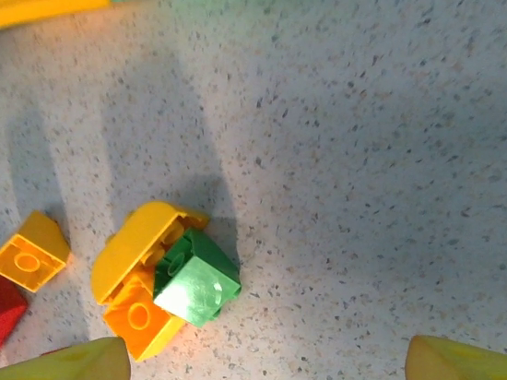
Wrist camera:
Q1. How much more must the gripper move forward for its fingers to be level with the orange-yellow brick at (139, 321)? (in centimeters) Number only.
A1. 7.1

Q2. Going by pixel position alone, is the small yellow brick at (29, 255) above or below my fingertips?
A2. above

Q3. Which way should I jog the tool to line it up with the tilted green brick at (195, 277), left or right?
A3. left

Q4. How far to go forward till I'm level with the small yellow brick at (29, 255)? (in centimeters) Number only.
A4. 11.2

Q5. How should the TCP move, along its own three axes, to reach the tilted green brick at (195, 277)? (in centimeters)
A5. left 3.2; down 2.4; forward 6.9

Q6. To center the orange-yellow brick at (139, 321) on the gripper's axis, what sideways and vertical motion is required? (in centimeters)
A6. left 6.3; down 5.2

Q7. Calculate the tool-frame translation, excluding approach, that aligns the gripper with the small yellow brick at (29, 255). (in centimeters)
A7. left 14.0; down 4.0

